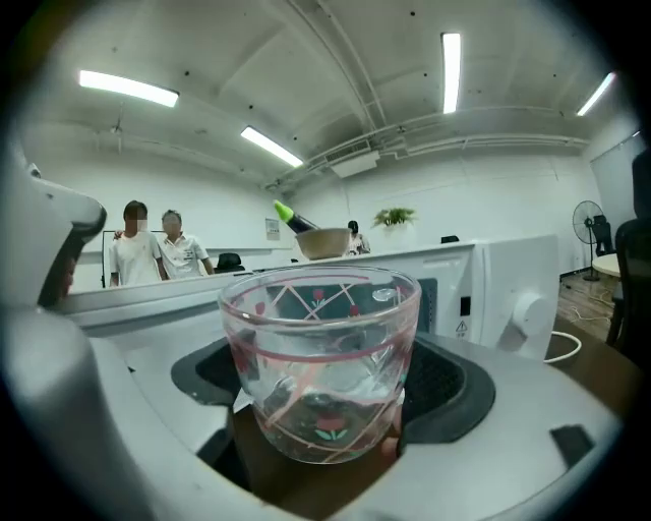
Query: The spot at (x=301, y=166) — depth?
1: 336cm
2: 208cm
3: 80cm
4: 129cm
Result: 1: 336cm
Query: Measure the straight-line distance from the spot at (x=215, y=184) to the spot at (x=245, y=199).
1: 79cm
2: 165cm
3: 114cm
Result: 1: 79cm
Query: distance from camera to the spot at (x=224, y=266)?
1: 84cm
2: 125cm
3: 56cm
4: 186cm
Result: 4: 186cm
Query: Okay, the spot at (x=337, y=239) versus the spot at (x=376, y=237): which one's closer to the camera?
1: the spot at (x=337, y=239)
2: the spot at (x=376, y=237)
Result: 1: the spot at (x=337, y=239)
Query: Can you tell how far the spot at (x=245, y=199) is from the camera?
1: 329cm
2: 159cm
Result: 1: 329cm
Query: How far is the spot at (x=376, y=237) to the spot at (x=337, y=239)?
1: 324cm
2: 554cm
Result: 1: 324cm
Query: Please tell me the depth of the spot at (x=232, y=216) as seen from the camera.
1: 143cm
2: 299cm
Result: 2: 299cm
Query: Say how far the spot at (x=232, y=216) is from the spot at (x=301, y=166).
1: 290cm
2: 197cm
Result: 2: 197cm
